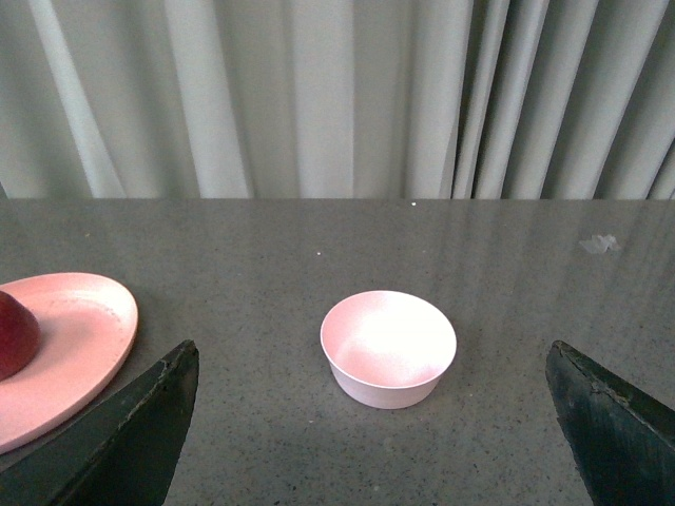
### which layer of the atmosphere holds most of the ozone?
Most of the ozone is in the stratosphere.

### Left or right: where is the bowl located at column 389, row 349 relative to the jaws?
right

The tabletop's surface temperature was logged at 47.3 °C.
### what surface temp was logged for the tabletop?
It was logged at 47.3 °C.

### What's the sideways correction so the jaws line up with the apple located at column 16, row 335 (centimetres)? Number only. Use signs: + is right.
-30.5

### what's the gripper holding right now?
Nothing, it's empty.

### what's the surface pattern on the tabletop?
The dark grey tabletop has a fine speckled pattern.

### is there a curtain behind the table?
Yes, a curtain hangs across the background.

